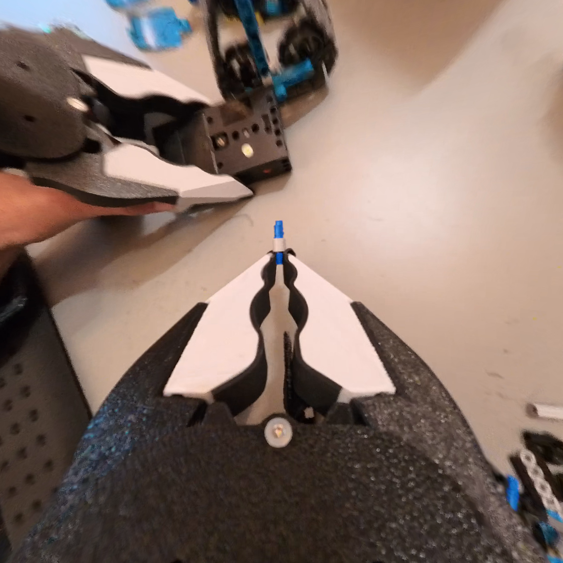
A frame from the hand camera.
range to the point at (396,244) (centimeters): 17.8
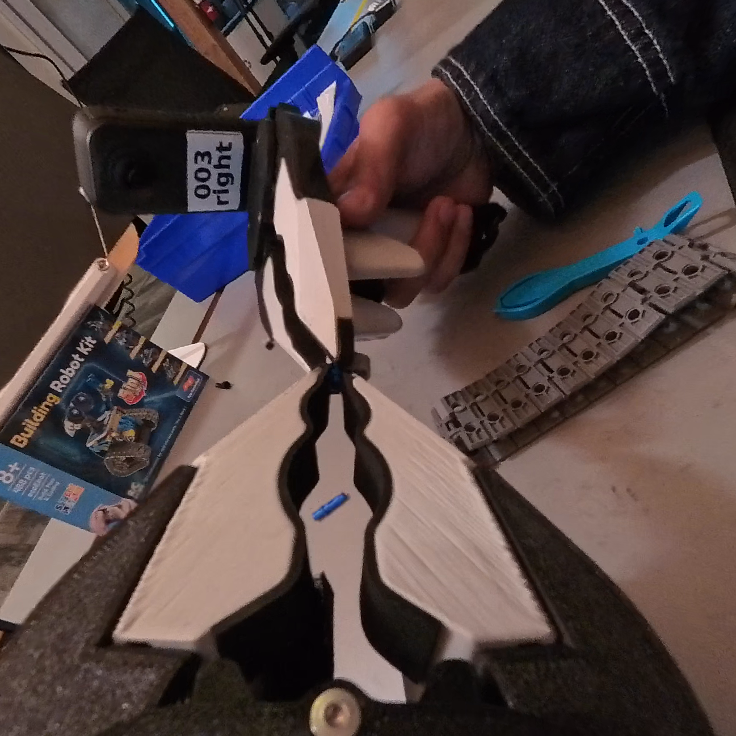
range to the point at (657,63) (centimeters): 23.1
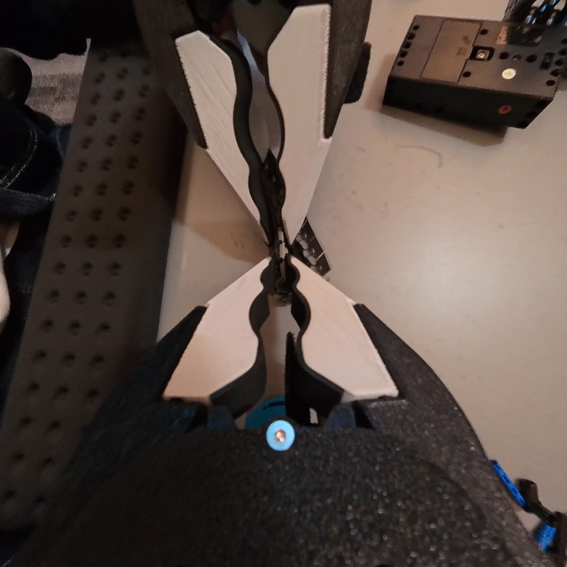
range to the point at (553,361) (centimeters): 15.6
